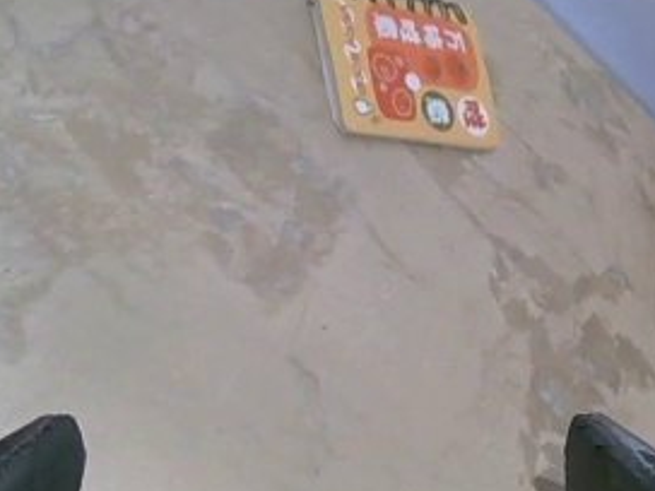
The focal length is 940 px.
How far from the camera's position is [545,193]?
1.697ft

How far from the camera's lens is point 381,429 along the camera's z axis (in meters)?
0.396

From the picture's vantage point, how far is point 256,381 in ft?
1.219

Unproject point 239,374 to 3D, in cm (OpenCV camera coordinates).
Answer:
(-3.4, 5.1, 36.8)

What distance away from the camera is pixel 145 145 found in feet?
1.258

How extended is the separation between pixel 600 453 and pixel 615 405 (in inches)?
15.19

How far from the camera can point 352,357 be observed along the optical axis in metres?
0.402

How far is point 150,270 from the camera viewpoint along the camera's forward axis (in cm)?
36.4

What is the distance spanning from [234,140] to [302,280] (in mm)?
67

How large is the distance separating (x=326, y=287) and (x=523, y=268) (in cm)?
12.9

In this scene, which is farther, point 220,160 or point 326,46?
point 326,46

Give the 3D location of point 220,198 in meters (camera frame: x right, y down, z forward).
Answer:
(-0.044, -0.019, 0.394)

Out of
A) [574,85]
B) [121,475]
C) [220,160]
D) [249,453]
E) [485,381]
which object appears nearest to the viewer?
[121,475]

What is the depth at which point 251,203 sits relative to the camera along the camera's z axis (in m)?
0.402

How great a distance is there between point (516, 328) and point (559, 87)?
174mm

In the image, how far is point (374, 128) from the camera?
1.474 ft

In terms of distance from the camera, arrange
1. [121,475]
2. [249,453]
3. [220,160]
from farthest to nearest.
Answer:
[220,160] > [249,453] > [121,475]

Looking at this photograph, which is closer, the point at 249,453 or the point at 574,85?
the point at 249,453

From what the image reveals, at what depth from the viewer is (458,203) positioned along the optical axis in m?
0.476

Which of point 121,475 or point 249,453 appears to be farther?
point 249,453

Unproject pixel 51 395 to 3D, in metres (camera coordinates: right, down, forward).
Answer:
(-0.094, 0.052, 0.324)

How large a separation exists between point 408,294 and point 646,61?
28.7 centimetres

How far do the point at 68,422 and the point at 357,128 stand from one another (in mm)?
318
